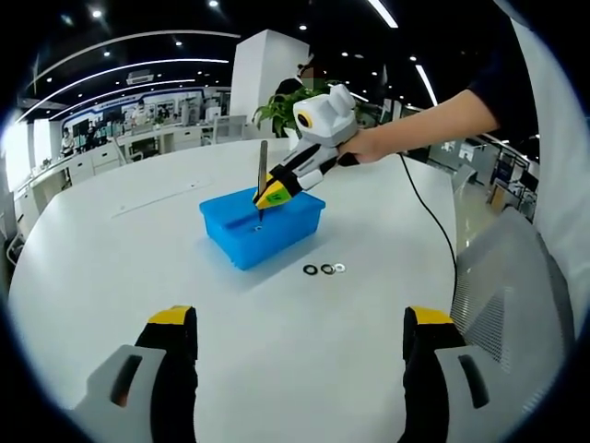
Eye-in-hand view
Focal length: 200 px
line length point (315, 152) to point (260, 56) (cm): 339
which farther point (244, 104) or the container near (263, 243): point (244, 104)
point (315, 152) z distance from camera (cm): 26
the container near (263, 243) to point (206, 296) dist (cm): 10
